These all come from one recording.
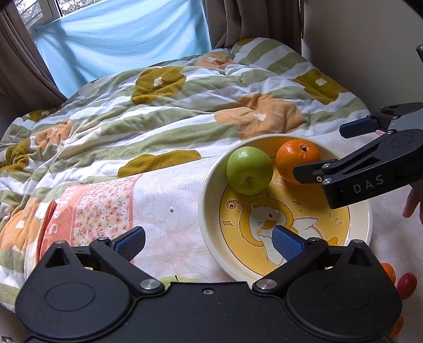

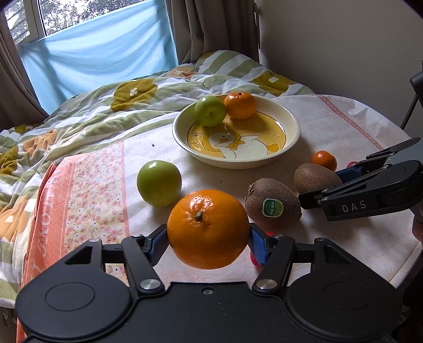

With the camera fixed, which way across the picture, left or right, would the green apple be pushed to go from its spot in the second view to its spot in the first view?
right

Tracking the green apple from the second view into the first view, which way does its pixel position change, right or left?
right

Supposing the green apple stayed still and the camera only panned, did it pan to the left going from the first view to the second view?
no

